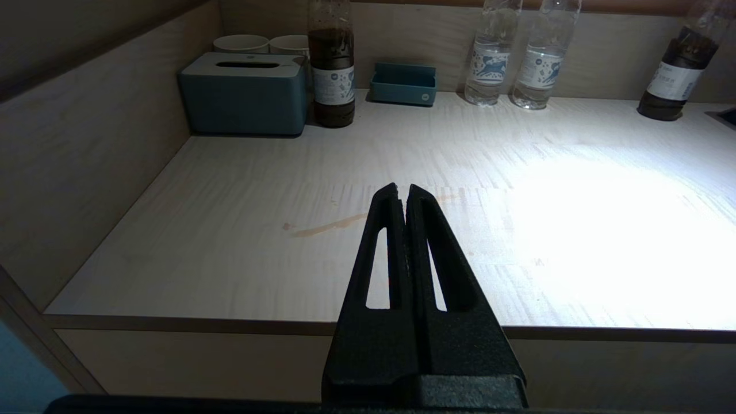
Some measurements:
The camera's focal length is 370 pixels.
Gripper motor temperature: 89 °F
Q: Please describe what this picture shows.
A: The picture shows a black gripper pointing over a pale, mostly empty tabletop, with bottles, a teal tissue box and other containers arranged along the back.
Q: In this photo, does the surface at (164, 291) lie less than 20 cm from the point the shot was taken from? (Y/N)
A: N.
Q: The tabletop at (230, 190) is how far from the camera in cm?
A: 44.7 cm.
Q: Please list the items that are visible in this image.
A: Visible items include a black gripper, a teal tissue box, a small teal holder, clear bottles, dark-filled bottles and pale round containers.
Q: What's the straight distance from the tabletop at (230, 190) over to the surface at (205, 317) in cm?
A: 17.9 cm.
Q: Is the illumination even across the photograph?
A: No, a bright patch appears on the right side of the surface while other areas are dim.
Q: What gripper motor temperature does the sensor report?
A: The reported gripper motor temperature is 89 °F.
